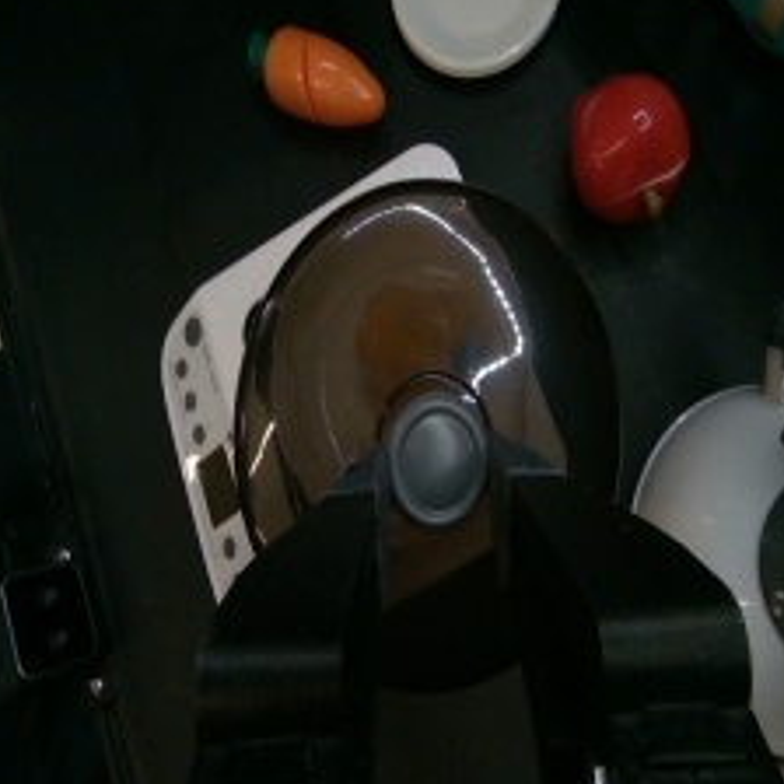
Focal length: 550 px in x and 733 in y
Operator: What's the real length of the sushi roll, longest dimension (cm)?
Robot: not in the image
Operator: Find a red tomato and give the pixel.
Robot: <628, 141>
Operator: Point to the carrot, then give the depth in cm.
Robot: <320, 82>, 30.7 centimeters
